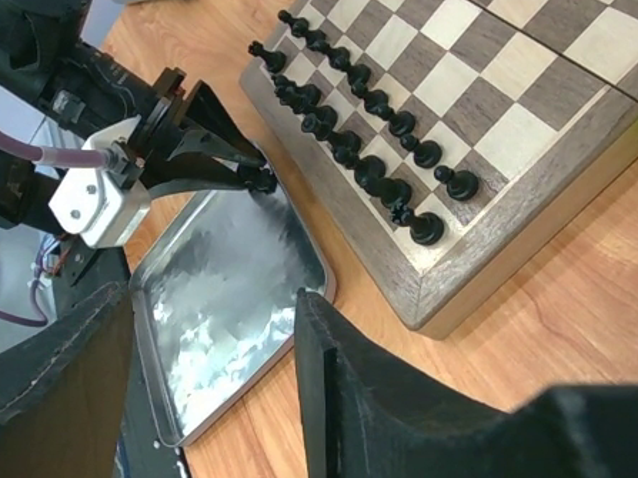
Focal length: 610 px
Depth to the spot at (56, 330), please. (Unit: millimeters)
109 mm
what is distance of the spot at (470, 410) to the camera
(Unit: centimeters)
7.8 cm
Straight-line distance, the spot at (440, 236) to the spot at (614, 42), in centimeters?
11.6 cm
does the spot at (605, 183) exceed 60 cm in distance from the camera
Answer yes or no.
No
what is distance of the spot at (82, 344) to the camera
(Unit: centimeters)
10.3 cm
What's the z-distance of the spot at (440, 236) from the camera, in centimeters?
32.1 cm
